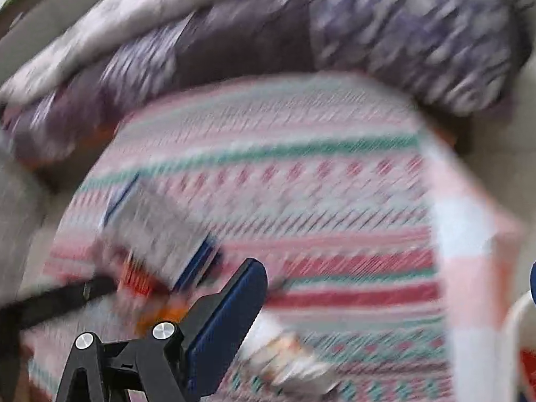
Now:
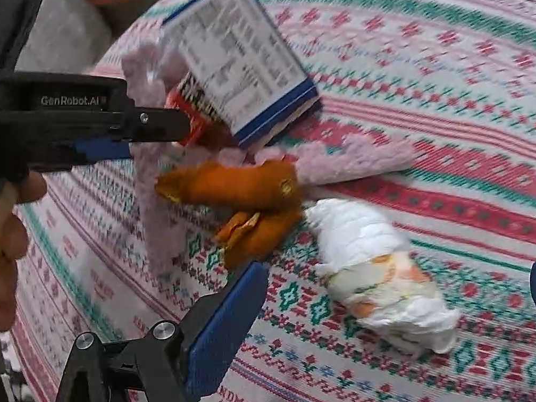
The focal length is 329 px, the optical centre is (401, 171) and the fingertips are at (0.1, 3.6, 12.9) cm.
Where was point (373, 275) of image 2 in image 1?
[270, 353]
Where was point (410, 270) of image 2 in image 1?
[292, 345]
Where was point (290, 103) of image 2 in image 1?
[202, 255]
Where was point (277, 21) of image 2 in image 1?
[178, 194]
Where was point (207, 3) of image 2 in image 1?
[127, 203]
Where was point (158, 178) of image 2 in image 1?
[135, 326]
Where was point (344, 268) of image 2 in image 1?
[253, 353]
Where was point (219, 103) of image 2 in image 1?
[158, 267]
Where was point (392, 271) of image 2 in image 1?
[280, 348]
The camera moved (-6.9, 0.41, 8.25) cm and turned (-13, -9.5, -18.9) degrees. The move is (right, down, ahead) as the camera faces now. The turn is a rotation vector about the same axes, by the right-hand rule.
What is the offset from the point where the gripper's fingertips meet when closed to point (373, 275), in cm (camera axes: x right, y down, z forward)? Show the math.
Same point in image 1: (270, 353)
Lens distortion: too large to triangulate
Depth by eye ≈ 12.8 cm
Right of the camera ≈ -1.1 cm
Down from the camera ≈ 4.2 cm
From the fingertips = (right, down, depth) − fingertips = (-1.1, 4.2, 12.8) − (0.1, 3.6, 12.9) = (-1.2, 0.6, -0.1) cm
Is that point where the fingertips would close? yes
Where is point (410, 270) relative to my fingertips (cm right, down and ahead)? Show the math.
Same point in image 1: (292, 345)
Lens distortion: too large to triangulate
Depth by eye ≈ 13.1 cm
Right of the camera ≈ 0.4 cm
Down from the camera ≈ 4.1 cm
From the fingertips = (right, down, depth) − fingertips = (0.4, 4.1, 13.1) − (0.1, 3.6, 12.9) = (0.3, 0.5, 0.2) cm
Is that point where the fingertips would close? yes
